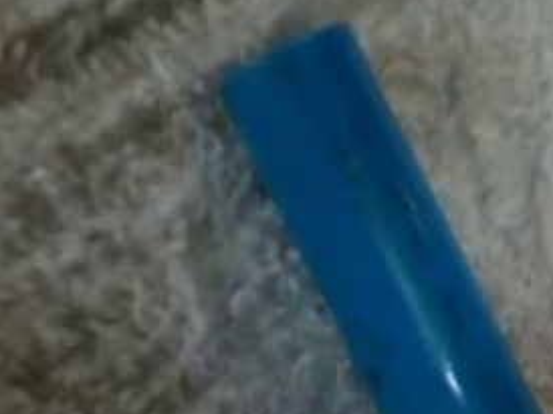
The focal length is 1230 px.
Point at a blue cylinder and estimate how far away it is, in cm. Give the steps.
Position in the image: (338, 166)
Edges: (336, 320), (463, 257)
Apparent span = sqrt((463 - 336)^2 + (320 - 257)^2) = 142 px
Real span: about 1.7 cm
Depth = focal length * real span / apparent span = 1230 * 1.7 / 142 = 14.7 cm
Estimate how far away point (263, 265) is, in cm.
15.5
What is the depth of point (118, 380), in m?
0.150
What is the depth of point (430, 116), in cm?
16.3
